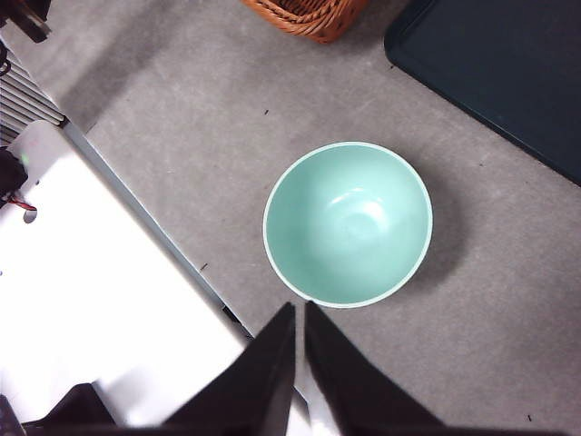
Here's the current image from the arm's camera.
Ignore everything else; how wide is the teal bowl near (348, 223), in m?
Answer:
0.123 m
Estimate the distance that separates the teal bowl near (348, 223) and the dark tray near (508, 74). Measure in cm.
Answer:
17.5 cm
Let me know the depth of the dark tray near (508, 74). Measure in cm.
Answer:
32.9 cm
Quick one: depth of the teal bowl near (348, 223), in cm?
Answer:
33.9 cm
